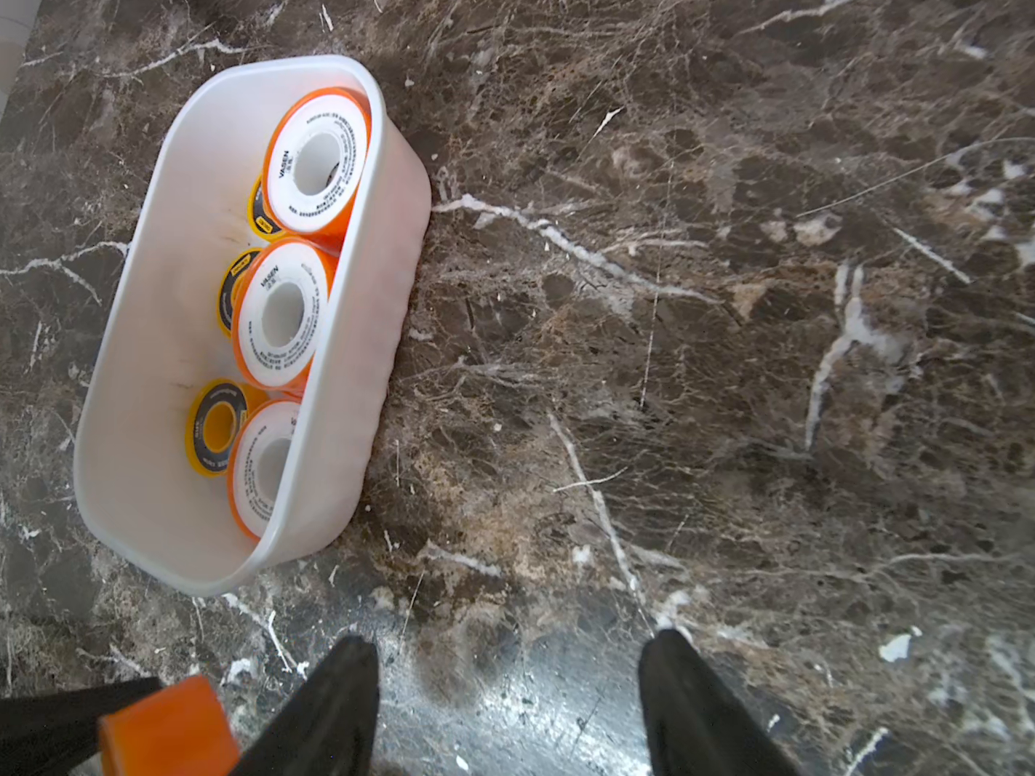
Viewed in portrait after an anticlockwise quarter-turn, does the sealing tape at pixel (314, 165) lie toward the top or bottom?
bottom
Does a leftward nudge carry the sealing tape toward the centre or away from the centre of the image?
away from the centre
